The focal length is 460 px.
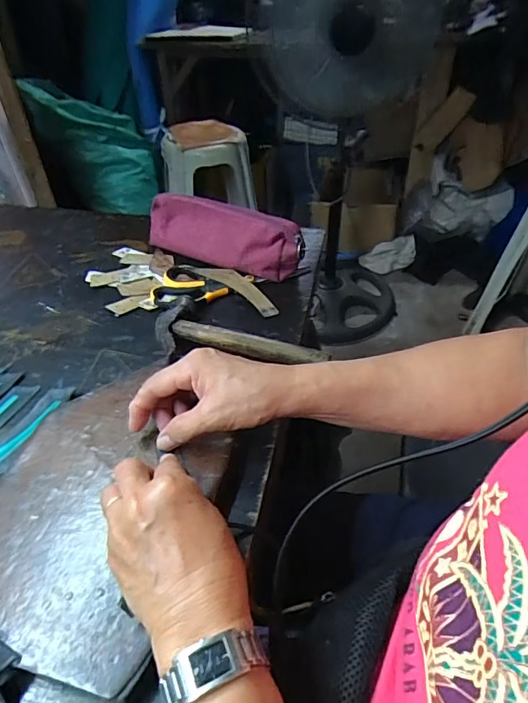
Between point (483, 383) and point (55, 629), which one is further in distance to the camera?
point (483, 383)

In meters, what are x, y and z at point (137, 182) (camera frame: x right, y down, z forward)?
(-0.510, -0.683, 1.860)

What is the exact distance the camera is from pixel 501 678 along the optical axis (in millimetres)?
178

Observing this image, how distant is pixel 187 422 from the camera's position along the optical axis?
35.7 cm

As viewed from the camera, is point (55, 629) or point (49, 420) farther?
point (49, 420)

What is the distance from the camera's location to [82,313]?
0.56 metres

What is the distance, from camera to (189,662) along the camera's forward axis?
22.9cm

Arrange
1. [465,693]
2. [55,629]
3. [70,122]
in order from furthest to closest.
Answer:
[70,122], [55,629], [465,693]

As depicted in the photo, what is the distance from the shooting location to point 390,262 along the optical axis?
6.003 feet

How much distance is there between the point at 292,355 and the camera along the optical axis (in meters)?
0.47

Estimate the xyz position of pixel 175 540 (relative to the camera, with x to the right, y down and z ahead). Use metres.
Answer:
(-0.051, 0.109, 0.265)

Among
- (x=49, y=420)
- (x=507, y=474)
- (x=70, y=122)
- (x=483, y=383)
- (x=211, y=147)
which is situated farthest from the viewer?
(x=70, y=122)

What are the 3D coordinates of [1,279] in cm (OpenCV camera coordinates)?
(-36.1, -9.9, 63.2)

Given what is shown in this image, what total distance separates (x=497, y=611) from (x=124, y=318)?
46.8cm

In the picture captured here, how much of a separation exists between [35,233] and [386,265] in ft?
4.63

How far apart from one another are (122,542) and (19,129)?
136.1 cm

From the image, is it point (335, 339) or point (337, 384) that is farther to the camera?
point (335, 339)

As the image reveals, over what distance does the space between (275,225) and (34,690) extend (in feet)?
1.59

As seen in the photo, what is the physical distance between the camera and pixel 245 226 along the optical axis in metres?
0.58

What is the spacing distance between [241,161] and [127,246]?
104.8cm

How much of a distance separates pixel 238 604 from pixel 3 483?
0.23 metres

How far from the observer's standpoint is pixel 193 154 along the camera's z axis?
59.31 inches

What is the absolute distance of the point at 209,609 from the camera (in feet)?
0.81
